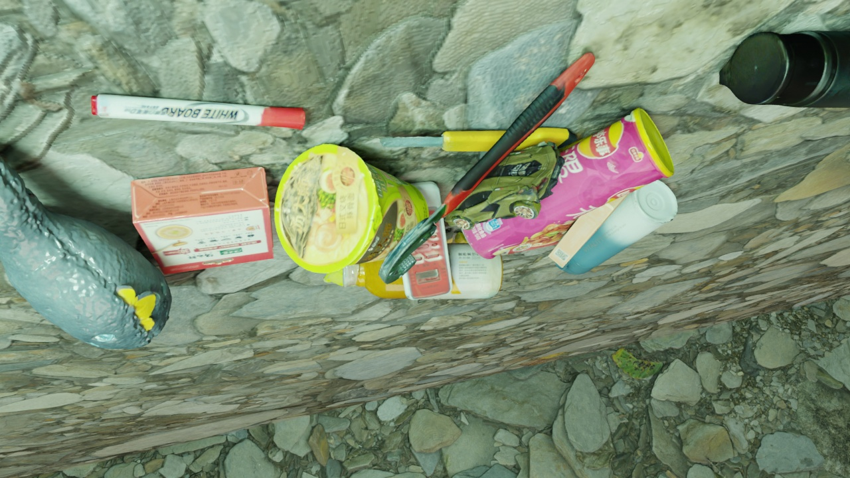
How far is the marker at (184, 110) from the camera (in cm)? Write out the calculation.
Edge pixels: (90, 104), (305, 118)
Actual size parallel to the image plane ~ 15.6 cm
Size in pixels = sqrt((305 - 90)**2 + (118 - 104)**2) = 215 px
Focal length ~ 610 px
Depth = focal length * actual size / size in pixels = 610 * 15.6 / 215 = 44.3 cm
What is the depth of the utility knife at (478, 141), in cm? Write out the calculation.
Edge pixels: (382, 145), (576, 136)
Actual size parallel to the image plane ~ 18.1 cm
Size in pixels = sqrt((576 - 382)**2 + (145 - 136)**2) = 194 px
Depth = focal length * actual size / size in pixels = 610 * 18.1 / 194 = 56.9 cm
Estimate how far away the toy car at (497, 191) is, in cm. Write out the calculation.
Edge pixels: (463, 229), (551, 142)
Actual size parallel to the image plane ~ 12.1 cm
Size in pixels = sqrt((551 - 463)**2 + (229 - 142)**2) = 124 px
Depth = focal length * actual size / size in pixels = 610 * 12.1 / 124 = 59.5 cm
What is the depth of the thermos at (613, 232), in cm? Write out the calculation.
Edge pixels: (555, 262), (671, 190)
Actual size parallel to the image plane ~ 19.5 cm
Size in pixels = sqrt((671 - 555)**2 + (262 - 190)**2) = 137 px
Depth = focal length * actual size / size in pixels = 610 * 19.5 / 137 = 86.8 cm
